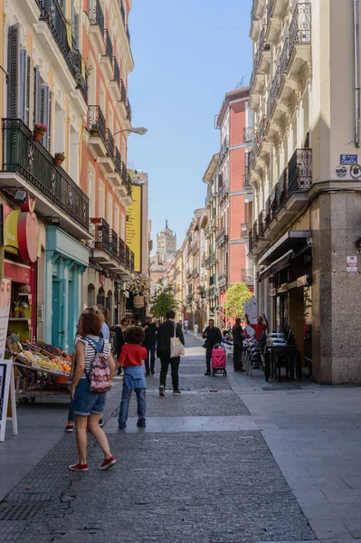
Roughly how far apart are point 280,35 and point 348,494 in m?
21.5

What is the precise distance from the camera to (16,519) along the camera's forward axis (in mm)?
5883

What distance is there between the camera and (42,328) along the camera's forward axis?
17.5 m

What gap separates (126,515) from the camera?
592 cm

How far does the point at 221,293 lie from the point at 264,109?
3156 cm

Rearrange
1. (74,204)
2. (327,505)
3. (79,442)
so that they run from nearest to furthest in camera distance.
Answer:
(327,505) → (79,442) → (74,204)

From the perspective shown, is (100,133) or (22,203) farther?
(100,133)

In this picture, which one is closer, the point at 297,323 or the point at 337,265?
the point at 337,265

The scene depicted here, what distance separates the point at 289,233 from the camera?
1748 cm

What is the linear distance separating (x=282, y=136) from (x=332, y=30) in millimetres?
7899

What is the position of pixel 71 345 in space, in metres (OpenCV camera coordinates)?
(-3.20, 2.17, 22.08)

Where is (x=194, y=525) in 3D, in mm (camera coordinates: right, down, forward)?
(102, 1905, 5633)

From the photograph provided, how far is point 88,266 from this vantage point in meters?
24.9

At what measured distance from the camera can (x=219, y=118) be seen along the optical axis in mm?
60750

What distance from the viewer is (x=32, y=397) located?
1351 cm

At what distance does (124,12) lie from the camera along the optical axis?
3597cm

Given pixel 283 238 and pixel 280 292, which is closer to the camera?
pixel 283 238

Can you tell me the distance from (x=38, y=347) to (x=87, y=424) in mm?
5723

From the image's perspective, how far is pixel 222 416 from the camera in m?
11.7

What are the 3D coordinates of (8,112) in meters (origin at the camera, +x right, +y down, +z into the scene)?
(-3.13, -2.89, 13.66)

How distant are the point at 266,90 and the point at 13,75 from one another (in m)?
18.3

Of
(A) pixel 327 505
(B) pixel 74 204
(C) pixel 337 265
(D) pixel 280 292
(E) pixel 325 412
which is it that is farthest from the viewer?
(D) pixel 280 292

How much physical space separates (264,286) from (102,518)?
2676 cm
